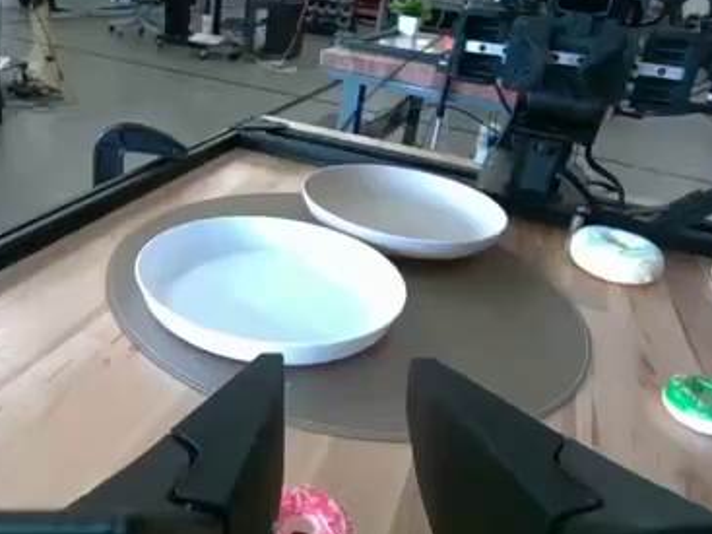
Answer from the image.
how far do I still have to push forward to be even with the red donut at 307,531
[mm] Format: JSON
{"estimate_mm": 137}
